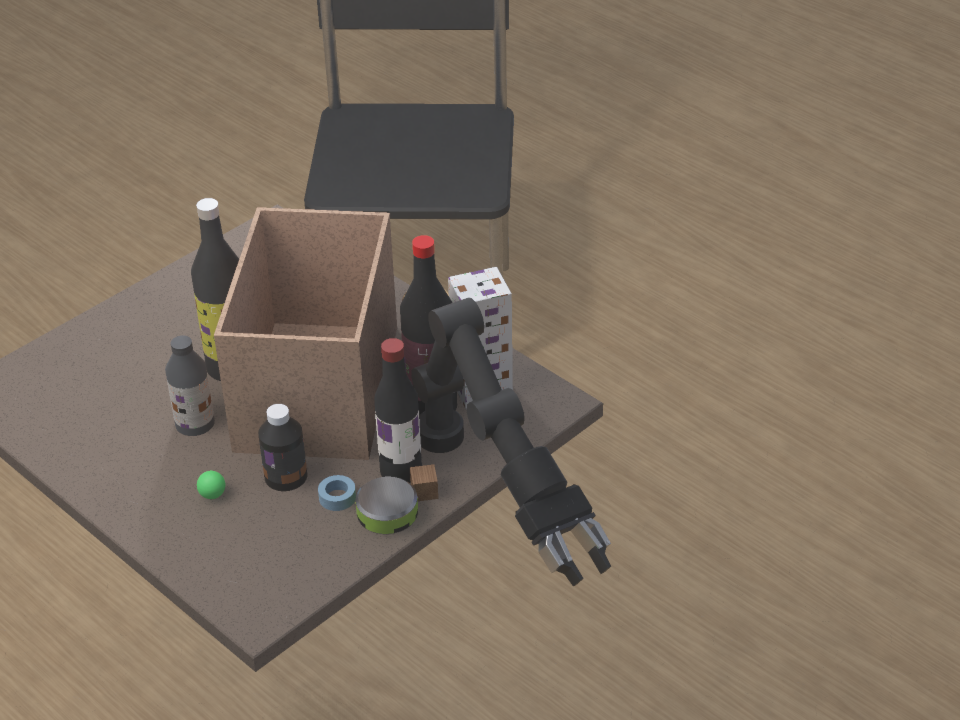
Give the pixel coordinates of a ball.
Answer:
(211, 485)

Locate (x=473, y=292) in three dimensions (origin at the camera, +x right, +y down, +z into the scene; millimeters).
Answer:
(-9, -96, 2479)

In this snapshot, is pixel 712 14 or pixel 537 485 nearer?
pixel 537 485

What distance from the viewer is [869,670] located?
10.888ft

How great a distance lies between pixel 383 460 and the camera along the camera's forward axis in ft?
8.058

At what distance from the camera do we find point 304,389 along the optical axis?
2436 millimetres

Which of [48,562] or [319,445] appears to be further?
[48,562]

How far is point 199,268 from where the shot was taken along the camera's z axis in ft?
8.296

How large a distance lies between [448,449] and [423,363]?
0.129m

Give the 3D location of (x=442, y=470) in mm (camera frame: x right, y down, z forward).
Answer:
(-53, 157, 2493)

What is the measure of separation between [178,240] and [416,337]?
2070 millimetres

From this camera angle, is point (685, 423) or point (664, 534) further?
point (685, 423)

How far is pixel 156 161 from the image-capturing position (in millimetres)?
4683

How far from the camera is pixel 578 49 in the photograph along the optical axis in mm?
5079

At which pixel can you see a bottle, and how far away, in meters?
(397, 415), 2.388 meters

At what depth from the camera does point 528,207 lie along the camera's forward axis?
448.6 cm

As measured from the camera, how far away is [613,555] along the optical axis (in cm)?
355.8

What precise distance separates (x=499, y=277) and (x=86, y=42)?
303.0cm

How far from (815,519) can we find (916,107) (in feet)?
5.391
